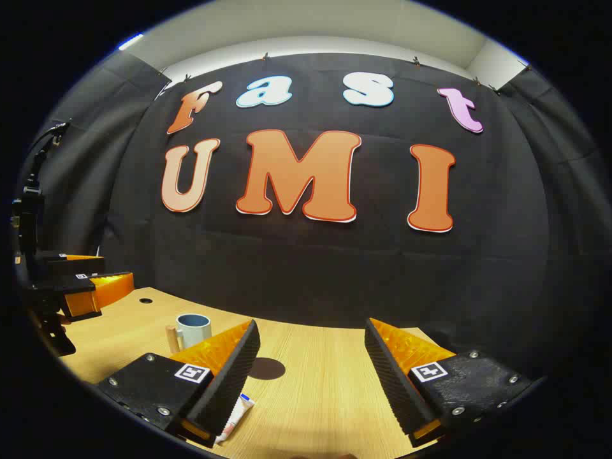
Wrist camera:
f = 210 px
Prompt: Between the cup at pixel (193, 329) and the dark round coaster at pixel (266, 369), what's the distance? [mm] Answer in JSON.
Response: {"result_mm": 175}

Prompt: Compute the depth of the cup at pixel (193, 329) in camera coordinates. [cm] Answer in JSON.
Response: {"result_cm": 30.6}

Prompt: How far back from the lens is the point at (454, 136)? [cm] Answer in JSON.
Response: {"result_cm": 47.0}

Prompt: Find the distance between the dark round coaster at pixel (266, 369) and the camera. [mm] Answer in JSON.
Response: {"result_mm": 321}

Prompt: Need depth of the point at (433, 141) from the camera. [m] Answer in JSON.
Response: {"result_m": 0.487}

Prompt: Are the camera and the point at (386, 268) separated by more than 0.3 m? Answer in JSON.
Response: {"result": true}

